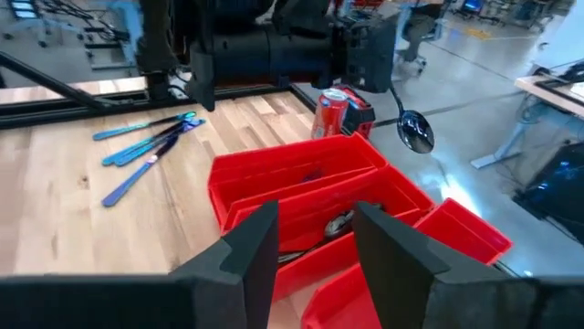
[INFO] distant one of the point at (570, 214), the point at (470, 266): point at (570, 214)
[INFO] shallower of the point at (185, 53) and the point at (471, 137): point at (185, 53)
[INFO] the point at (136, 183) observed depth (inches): 21.1
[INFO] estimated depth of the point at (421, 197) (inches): 18.4
